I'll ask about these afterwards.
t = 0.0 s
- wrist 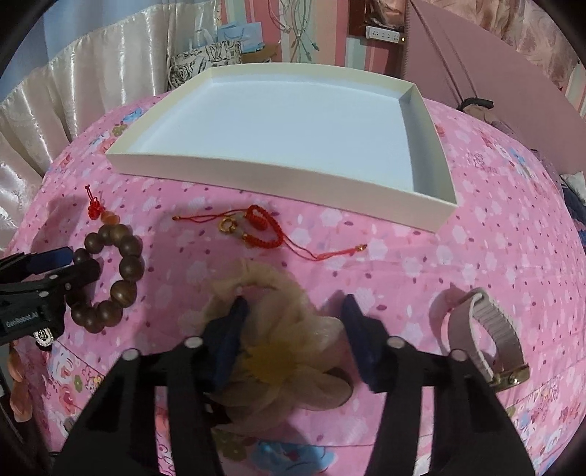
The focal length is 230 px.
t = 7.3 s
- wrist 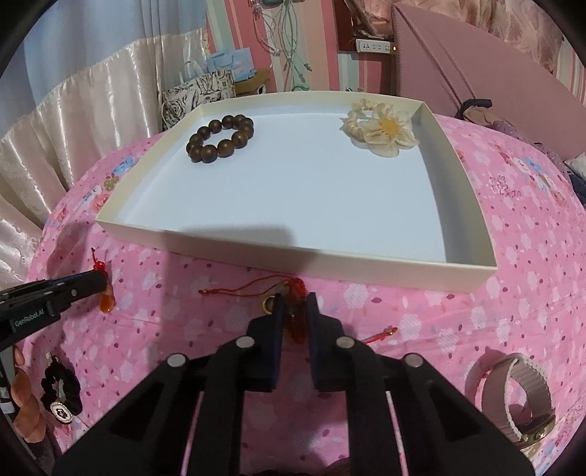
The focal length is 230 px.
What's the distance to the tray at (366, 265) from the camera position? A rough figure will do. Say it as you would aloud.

eleven centimetres

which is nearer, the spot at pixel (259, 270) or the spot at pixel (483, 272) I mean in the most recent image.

the spot at pixel (483, 272)

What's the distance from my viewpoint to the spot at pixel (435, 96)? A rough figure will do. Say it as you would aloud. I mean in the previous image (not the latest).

sixty-seven centimetres

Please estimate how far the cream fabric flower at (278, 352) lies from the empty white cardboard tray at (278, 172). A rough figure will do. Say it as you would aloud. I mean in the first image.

eleven centimetres

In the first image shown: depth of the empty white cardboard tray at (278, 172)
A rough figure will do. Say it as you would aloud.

fourteen centimetres

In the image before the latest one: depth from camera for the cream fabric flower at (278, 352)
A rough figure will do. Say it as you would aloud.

ten centimetres

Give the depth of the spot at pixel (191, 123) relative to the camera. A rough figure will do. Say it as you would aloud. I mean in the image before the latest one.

twenty-three centimetres

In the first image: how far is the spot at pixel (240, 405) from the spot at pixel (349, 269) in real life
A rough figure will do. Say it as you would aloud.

ten centimetres

